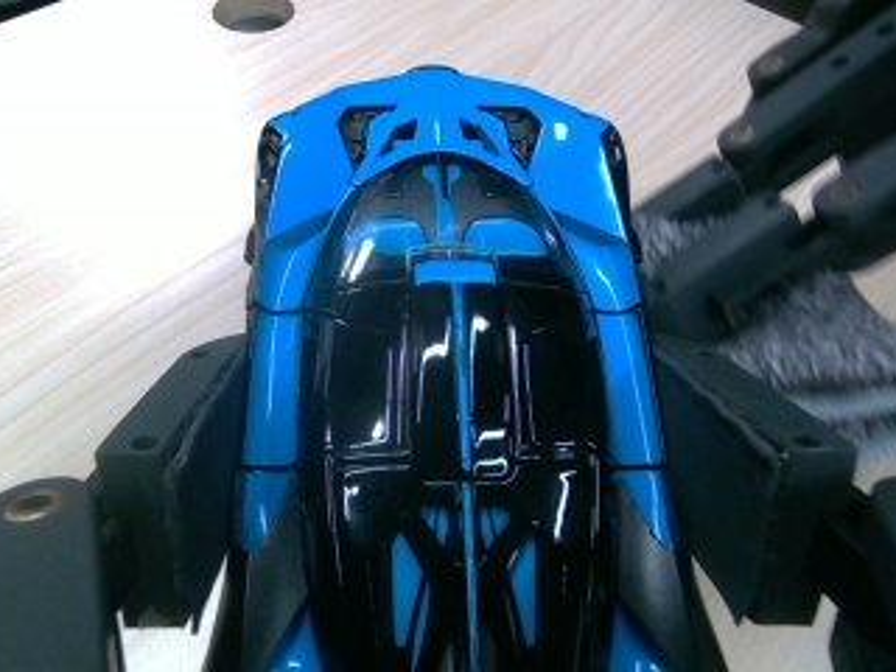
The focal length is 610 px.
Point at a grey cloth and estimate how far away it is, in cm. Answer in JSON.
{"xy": [875, 376], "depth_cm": 12.2}
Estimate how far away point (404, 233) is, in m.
0.089
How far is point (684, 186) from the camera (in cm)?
14.0
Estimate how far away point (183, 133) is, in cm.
30.5
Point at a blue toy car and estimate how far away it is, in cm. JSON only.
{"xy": [455, 536], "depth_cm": 7.4}
